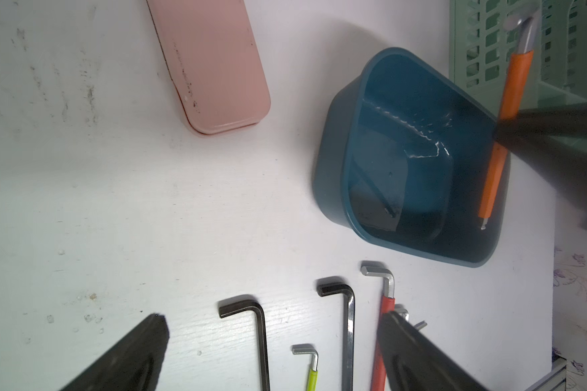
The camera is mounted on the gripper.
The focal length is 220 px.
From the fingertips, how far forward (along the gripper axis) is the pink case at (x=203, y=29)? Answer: about 142 mm
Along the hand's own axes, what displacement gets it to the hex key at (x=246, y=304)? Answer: 26 mm to the left; 91 mm down; 81 mm forward
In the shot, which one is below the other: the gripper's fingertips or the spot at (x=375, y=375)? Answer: the spot at (x=375, y=375)
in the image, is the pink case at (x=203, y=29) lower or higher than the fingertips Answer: higher
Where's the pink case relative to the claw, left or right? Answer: left
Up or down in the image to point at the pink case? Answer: up
